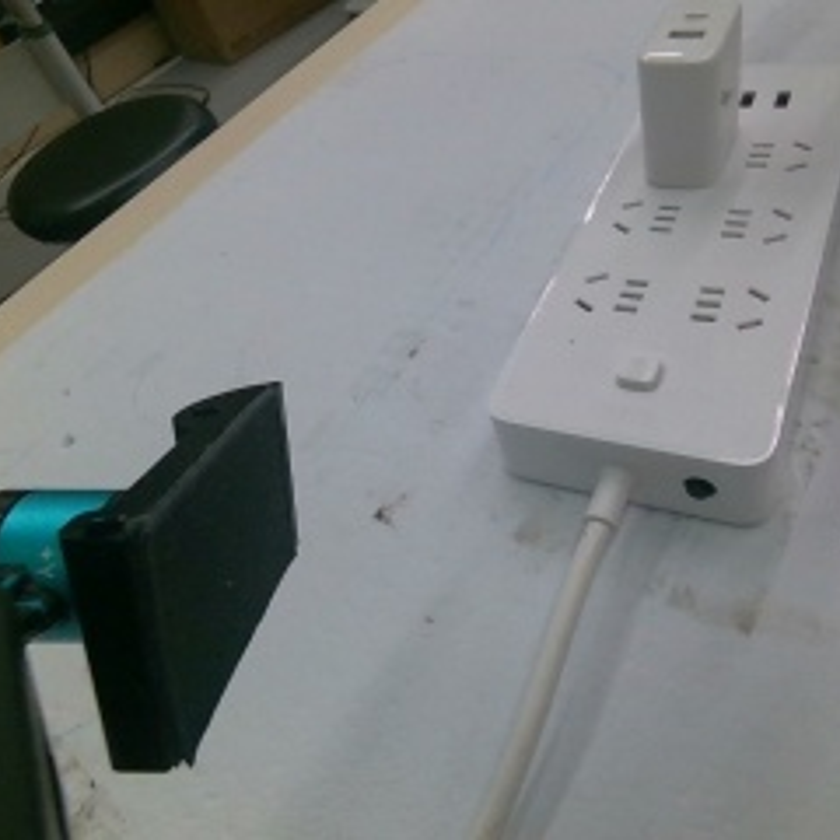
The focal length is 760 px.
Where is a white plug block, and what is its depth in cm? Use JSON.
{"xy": [649, 372], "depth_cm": 22.7}
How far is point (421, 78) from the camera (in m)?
0.46
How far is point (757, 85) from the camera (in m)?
0.32
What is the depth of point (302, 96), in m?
0.49
